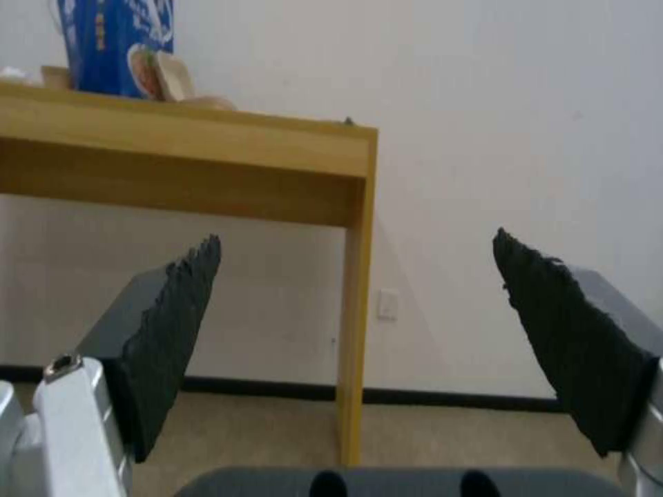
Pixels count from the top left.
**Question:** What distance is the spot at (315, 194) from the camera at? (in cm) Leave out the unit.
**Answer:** 128.7

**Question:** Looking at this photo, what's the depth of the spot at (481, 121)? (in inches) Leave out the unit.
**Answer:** 55.0

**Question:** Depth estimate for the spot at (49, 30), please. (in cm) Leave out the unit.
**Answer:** 122.4

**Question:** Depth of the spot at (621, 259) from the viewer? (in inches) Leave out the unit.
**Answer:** 58.8

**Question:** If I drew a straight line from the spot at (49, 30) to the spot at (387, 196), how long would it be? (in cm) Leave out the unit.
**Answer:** 135.2

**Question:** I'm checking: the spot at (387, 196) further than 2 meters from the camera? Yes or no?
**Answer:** no

